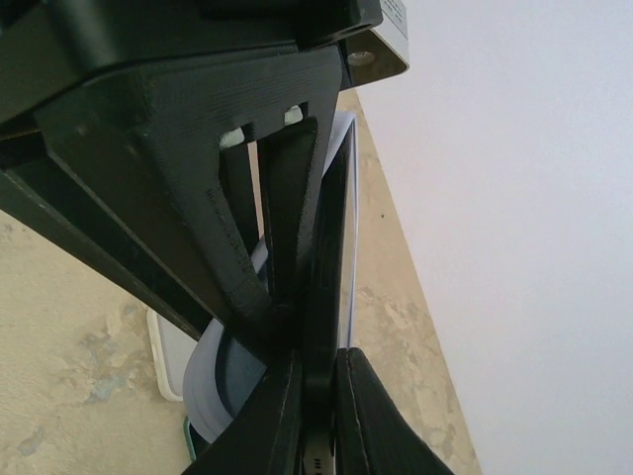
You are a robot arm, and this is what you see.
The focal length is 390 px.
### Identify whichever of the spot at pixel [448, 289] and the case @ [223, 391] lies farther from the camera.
The spot at pixel [448, 289].

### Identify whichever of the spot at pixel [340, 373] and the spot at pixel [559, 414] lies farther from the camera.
The spot at pixel [559, 414].

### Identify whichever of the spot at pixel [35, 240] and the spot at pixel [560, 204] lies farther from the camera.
The spot at pixel [560, 204].

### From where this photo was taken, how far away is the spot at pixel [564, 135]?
42.3 centimeters.

